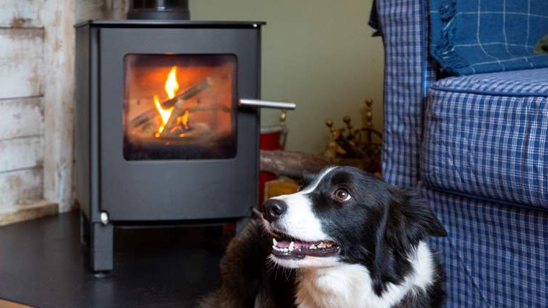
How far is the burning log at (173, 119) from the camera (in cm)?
257.8
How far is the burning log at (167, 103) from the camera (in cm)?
256.1
